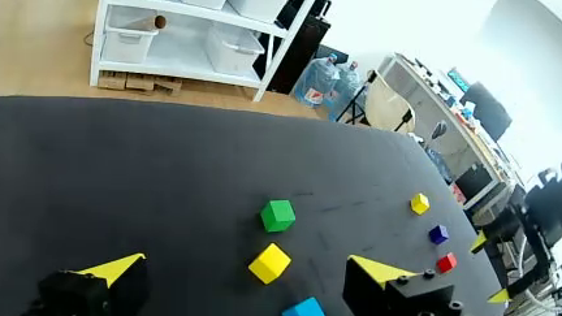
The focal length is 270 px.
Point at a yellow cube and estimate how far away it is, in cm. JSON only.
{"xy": [272, 260], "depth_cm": 28.3}
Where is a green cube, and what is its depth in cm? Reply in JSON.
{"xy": [277, 215], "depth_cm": 33.0}
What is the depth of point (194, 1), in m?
1.23
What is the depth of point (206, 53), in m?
1.75
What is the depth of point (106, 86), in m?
1.43
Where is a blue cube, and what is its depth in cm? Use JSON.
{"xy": [306, 315], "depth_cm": 25.1}
